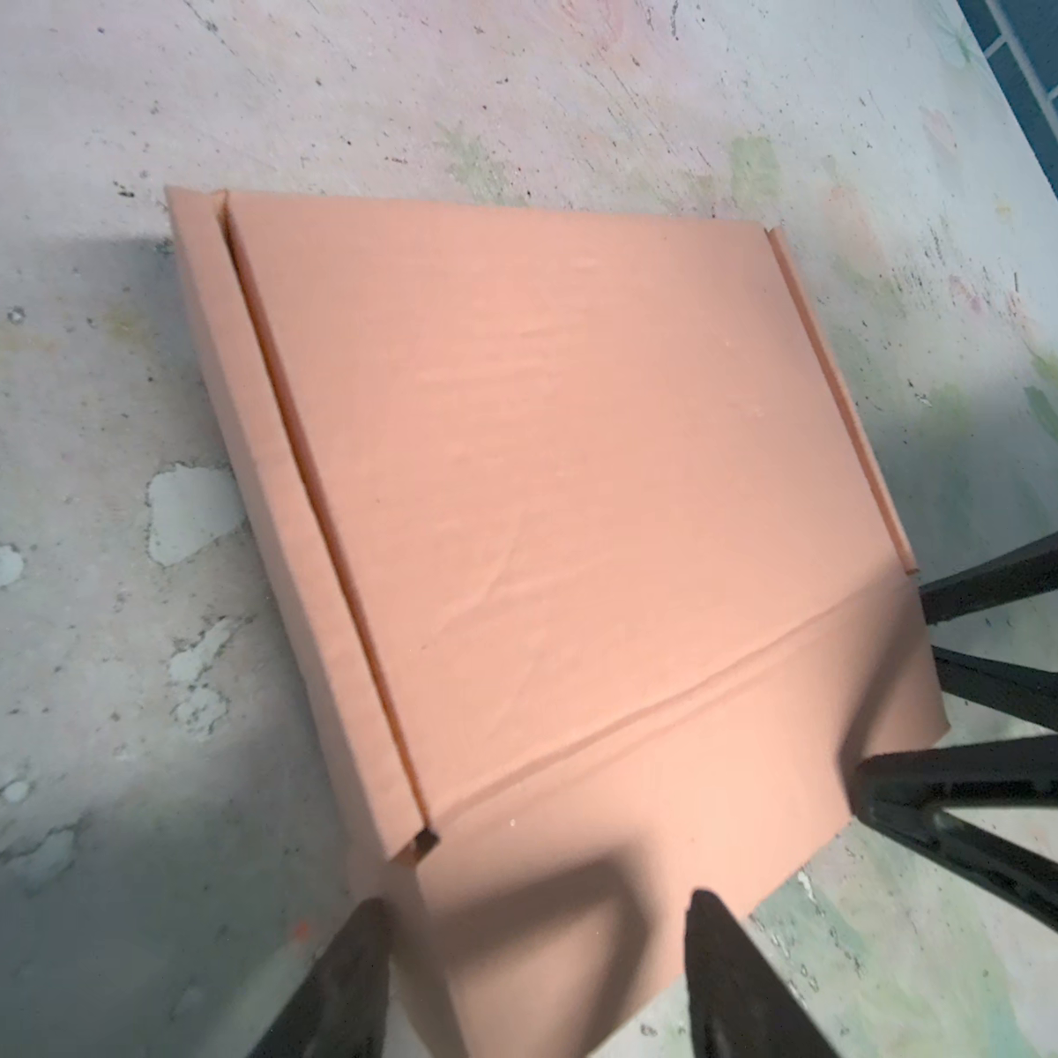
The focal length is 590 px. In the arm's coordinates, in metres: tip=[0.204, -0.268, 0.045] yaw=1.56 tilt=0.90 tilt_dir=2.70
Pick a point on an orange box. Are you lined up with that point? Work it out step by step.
Orange box: pixel (588, 560)
Going straight down, the gripper lands at: (528, 922)
Gap right in the picture ≈ 0.010 m
Gap up in the picture ≈ 0.057 m
Picture right, in the arm's axes = (cos(yaw), sin(yaw)) = (cos(1.56), sin(1.56)) = (0.011, 1.000)
Picture up, in the arm's axes = (-sin(yaw), cos(yaw)) = (-1.000, 0.011)
Move = gap right × picture right + gap up × picture up = 0.010 × (0.011, 1.000) + 0.057 × (-1.000, 0.011) = (-0.057, 0.011) m
Goal = tip + move = (0.204, -0.268) + (-0.057, 0.011) = (0.147, -0.257) m
Distance to move = √((-0.057)² + 0.011²) = 0.058 m
Lined up (within 0.02 m)? 0.058 ≥ 0.02, so no
